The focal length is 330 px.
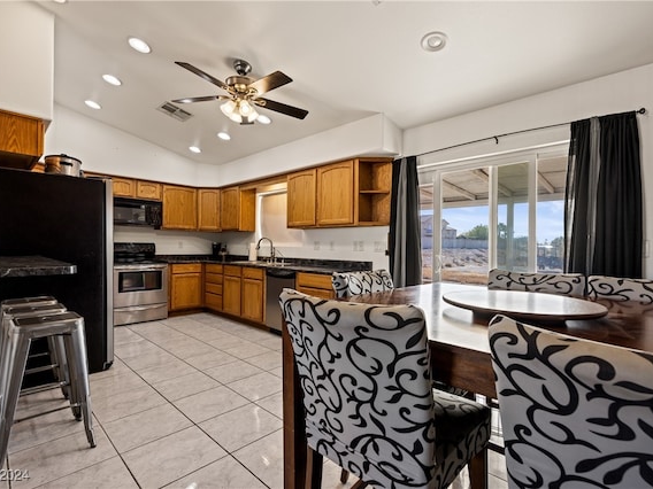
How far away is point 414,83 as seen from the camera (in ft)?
9.32

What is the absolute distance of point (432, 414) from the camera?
87 cm

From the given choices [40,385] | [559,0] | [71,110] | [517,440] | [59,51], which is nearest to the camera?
[517,440]

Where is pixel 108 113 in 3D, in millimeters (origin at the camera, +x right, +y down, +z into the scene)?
(-2910, -1761, 4452)

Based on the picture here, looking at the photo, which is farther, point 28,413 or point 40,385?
point 40,385

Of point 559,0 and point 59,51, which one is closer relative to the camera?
point 559,0

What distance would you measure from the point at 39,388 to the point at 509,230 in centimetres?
383

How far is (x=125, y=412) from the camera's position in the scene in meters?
2.30

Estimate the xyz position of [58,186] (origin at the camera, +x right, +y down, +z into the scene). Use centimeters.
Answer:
(-224, -49, 279)

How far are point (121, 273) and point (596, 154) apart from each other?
17.6 feet

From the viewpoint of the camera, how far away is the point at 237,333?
4.33m

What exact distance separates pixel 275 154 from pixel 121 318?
122 inches

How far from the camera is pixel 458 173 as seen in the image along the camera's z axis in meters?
3.41

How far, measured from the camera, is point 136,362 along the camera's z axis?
3.25 meters

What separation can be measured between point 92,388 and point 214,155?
383 centimetres

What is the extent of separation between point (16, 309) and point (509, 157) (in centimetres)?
399

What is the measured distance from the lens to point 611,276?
2355 millimetres

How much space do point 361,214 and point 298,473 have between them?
2.91m

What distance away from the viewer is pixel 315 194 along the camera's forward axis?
4.14 meters

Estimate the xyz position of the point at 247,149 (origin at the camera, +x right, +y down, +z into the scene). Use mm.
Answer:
(-1193, -1442, 5023)

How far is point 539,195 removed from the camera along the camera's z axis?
2.89 metres

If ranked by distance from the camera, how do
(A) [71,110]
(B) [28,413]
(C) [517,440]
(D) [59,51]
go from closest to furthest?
(C) [517,440] < (B) [28,413] < (D) [59,51] < (A) [71,110]

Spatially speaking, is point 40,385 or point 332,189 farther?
point 332,189
